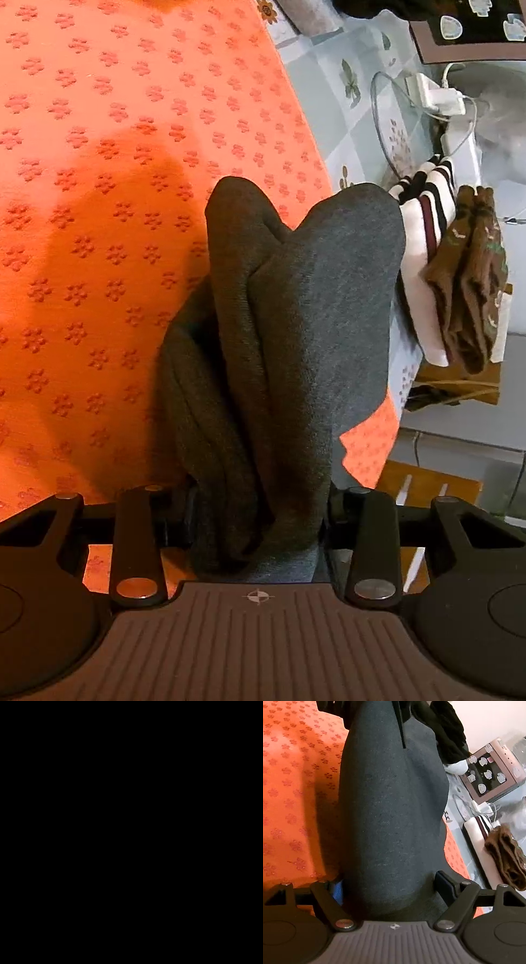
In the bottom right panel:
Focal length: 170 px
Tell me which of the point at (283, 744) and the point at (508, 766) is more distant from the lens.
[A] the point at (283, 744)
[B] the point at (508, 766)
B
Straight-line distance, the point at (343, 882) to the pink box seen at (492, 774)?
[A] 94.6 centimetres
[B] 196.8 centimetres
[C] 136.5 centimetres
A
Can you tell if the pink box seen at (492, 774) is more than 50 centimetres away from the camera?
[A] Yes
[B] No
A
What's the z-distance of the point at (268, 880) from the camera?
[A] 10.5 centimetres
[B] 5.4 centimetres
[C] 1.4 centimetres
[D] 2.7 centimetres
A
